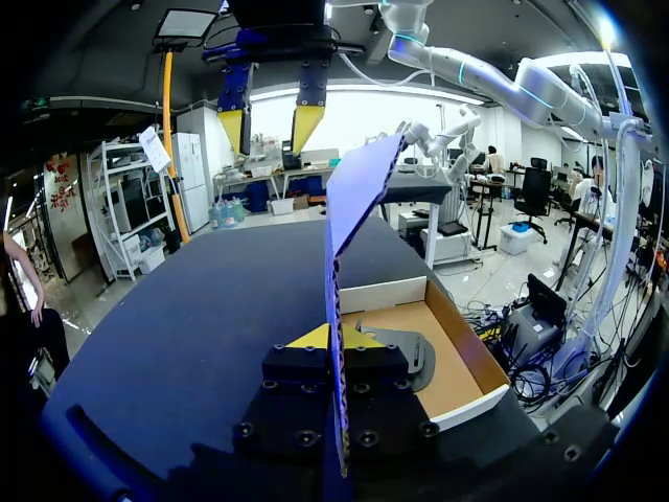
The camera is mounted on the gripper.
What's the distance to the point at (412, 103) from the camera position (cm)? Answer in JSON. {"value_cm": 408}
What's the distance to the point at (281, 116) from the camera position (cm)? Answer in JSON. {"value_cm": 416}
What's the distance to the point at (427, 240) from the camera position (cm)? Answer in JSON. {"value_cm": 169}
